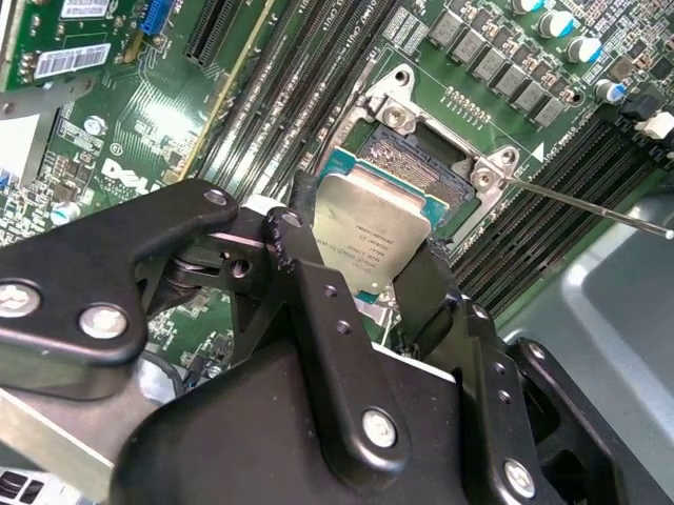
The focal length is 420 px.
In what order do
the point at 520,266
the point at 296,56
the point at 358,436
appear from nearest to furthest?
the point at 358,436
the point at 296,56
the point at 520,266

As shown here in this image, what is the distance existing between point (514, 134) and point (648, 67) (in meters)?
0.052

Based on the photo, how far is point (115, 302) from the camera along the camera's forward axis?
6.3cm

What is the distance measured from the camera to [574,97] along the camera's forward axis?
0.161 metres

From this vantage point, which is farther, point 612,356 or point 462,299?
point 612,356

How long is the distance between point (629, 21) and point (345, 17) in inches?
4.01

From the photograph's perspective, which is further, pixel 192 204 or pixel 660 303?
pixel 660 303

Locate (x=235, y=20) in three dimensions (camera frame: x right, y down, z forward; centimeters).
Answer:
(-3.6, -8.3, 15.0)

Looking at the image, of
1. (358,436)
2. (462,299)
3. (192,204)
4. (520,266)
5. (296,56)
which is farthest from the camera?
(520,266)

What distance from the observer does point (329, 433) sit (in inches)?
2.38

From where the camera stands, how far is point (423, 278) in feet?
0.461

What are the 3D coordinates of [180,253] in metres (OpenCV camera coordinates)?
(-0.037, 0.001, 0.098)

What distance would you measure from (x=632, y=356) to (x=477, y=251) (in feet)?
0.236

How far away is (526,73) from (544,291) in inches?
4.12

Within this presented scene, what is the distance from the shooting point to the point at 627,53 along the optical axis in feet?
0.503

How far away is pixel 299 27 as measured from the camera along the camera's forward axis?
14.9 cm

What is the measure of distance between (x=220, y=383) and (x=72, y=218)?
0.157 metres

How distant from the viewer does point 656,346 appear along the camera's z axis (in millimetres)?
151

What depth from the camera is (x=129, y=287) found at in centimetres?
6.7

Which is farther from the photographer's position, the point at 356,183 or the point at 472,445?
the point at 356,183

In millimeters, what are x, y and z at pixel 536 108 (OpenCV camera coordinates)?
(78, -55, 160)

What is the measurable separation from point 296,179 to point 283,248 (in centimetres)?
4.3

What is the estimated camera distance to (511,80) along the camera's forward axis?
152 mm
